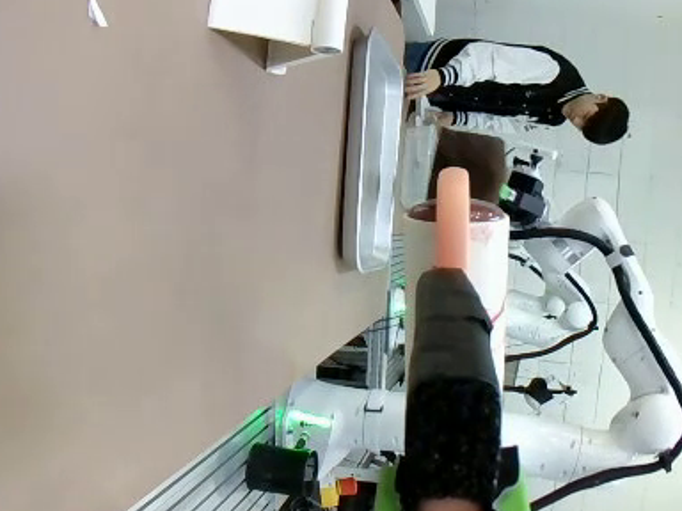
Which one is more distant from the lens: point (372, 440) or point (111, 503)?
Point (372, 440)
Which is closer: point (620, 442), point (452, 506)?
Point (452, 506)
Now find how far point (111, 503) is from point (116, 31).
~292 mm
Of point (666, 433) and point (325, 394), which lies nearer to the camera?
Point (666, 433)
Depth reading at point (116, 31)?
~353 mm
how far is point (325, 394) from point (620, 442) in real life
~540 mm
